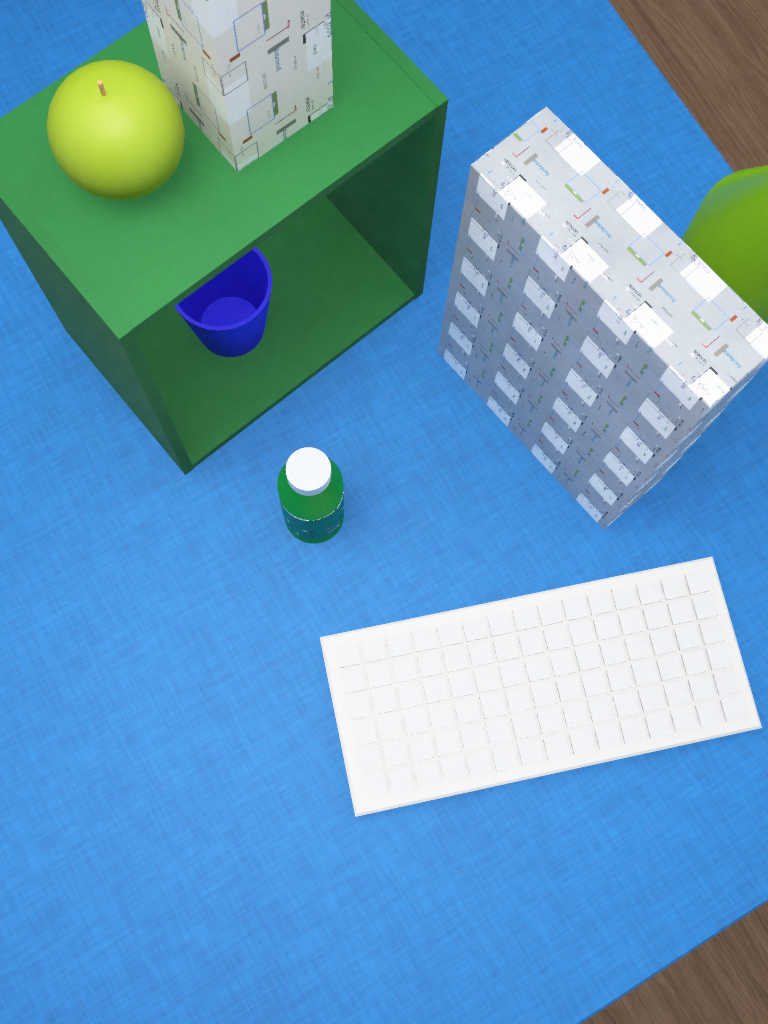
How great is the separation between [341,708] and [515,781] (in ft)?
0.441

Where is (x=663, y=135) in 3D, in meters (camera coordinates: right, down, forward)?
(0.236, -0.317, 0.980)

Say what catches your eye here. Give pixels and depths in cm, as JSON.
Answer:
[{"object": "box", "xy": [589, 319], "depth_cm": 67.0}, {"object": "keyboard", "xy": [536, 685], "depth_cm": 84.2}]

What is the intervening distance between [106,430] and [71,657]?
177mm

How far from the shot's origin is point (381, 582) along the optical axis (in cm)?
87.6

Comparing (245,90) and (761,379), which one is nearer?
(245,90)

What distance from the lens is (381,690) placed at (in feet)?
2.750

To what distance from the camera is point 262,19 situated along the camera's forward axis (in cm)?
56.7

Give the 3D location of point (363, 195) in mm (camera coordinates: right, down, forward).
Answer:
(-15, -239, 877)

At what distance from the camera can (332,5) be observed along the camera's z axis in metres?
0.699

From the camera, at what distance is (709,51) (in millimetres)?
2040

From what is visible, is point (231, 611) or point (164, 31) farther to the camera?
point (231, 611)

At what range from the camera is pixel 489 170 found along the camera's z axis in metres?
0.659

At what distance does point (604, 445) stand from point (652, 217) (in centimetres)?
17.3

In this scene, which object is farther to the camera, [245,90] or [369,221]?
[369,221]

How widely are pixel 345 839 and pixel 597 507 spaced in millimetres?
304

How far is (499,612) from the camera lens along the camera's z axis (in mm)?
855

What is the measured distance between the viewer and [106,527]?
881mm
